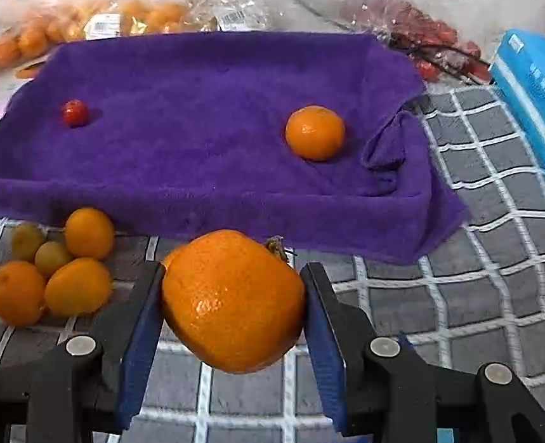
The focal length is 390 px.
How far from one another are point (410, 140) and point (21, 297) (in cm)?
26.3

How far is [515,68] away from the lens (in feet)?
0.932

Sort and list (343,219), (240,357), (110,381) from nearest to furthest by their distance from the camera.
(110,381) → (240,357) → (343,219)

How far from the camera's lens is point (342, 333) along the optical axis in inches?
3.44

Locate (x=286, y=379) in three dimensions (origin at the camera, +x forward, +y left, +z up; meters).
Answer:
(0.188, -0.008, -0.081)

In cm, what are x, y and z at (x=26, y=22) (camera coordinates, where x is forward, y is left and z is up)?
(38.4, 31.8, 25.3)

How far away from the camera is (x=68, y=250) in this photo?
22.1 centimetres

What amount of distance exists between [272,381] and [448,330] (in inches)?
3.89

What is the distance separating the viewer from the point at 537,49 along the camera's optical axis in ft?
0.865

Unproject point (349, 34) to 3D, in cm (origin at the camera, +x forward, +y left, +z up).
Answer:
(33.2, -7.6, 17.2)

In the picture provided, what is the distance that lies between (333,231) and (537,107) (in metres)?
0.216

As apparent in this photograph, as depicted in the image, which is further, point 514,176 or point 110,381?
point 514,176

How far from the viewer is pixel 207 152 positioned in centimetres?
28.5

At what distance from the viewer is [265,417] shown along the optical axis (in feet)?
0.582

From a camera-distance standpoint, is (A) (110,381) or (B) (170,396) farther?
(B) (170,396)

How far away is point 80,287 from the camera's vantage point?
19.8cm

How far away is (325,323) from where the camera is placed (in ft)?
0.301

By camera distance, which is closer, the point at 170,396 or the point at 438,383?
the point at 438,383

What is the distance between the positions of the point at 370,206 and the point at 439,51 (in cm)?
23.9

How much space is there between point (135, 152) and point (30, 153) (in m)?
0.097

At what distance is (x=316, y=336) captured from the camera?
0.096 m

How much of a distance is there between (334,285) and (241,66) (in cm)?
23.1

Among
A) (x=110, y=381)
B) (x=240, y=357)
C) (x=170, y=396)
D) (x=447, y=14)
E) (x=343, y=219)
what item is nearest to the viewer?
(x=110, y=381)
